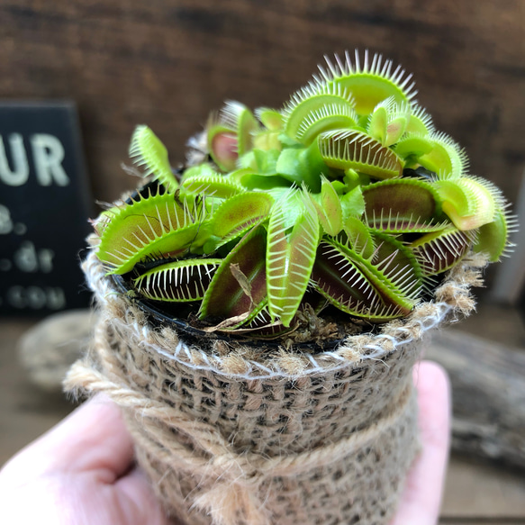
Can you estimate how wide the green leaf @ (x=291, y=256) actually is? (in millimetres) Leave out the unit. Answer: 9
Measure the green leaf @ (x=291, y=256) for me, longest side. (in millimetres) Leave out the unit. Answer: 25
